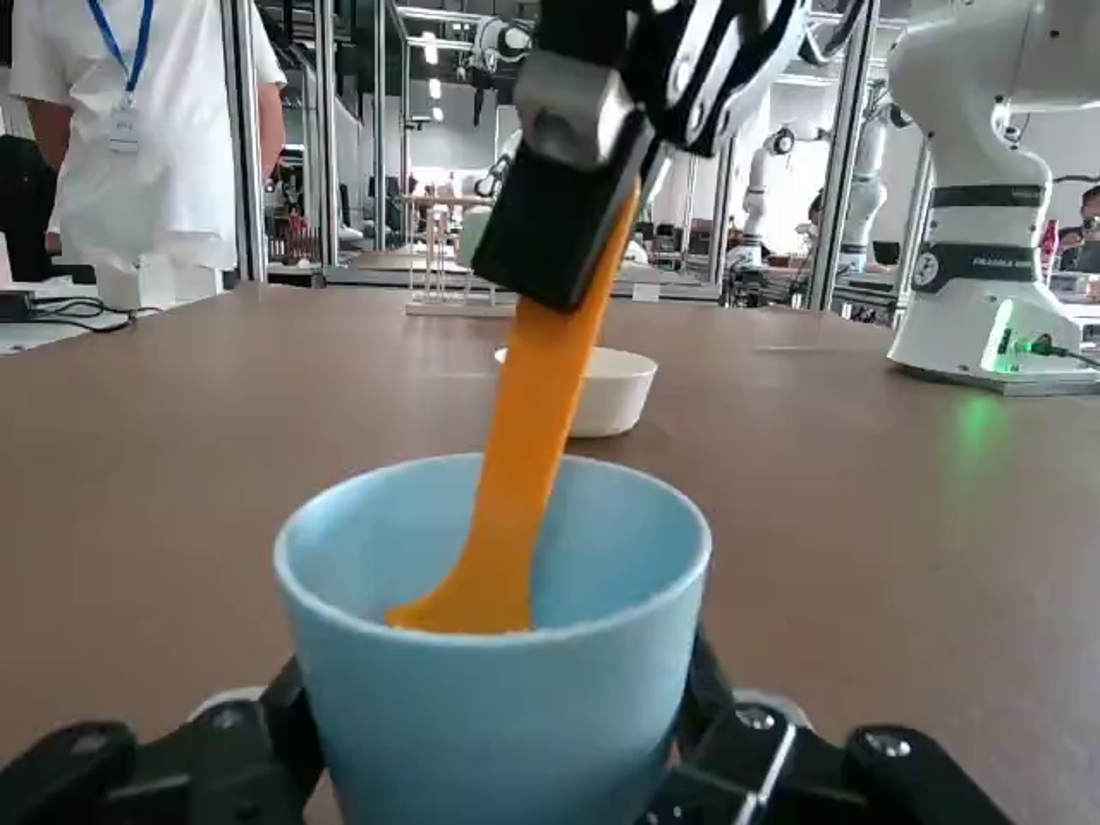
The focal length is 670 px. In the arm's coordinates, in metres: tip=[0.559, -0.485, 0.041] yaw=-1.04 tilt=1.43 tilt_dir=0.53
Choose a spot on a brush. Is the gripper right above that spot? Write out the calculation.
Brush: at (518, 499)
Going straight down, the gripper lands at: (517, 638)
Error right in the image ≈ 0.000 m
Error up in the image ≈ -0.008 m (measured parallel to the ground, though from here the point appears above the landing spot)
Image right, in the arm's axes = (cos(yaw), sin(yaw)) = (cos(-1.04), sin(-1.04)) = (0.506, -0.862)
Image up, in the arm's axes = (-sin(yaw), cos(yaw)) = (0.862, 0.506)
Move = error right × image right + error up × image up = 0.000 × (0.506, -0.862) + (-0.008) × (0.862, 0.506) = (-0.007, -0.004) m
Goal = tip + move = (0.559, -0.485) + (-0.007, -0.004) = (0.552, -0.489) m
Length of the move = √((-0.007)² + (-0.004)²) = 0.008 m
Lined up (within 0.02 m)? 0.008 < 0.02, so yes
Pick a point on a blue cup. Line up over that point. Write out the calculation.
Blue cup: at (499, 714)
Going straight down, the gripper lands at: (517, 638)
Error right in the image ≈ 0.001 m
Error up in the image ≈ -0.061 m
Image right, in the arm's axes = (cos(yaw), sin(yaw)) = (cos(-1.04), sin(-1.04)) = (0.506, -0.862)
Image up, in the arm's axes = (-sin(yaw), cos(yaw)) = (0.862, 0.506)
Move = error right × image right + error up × image up = 0.001 × (0.506, -0.862) + (-0.061) × (0.862, 0.506) = (-0.052, -0.032) m
Goal = tip + move = (0.559, -0.485) + (-0.052, -0.032) = (0.507, -0.517) m
Length of the move = √((-0.052)² + (-0.032)²) = 0.061 m
Already lined up (within 0.02 m)? 0.061 ≥ 0.02, so no
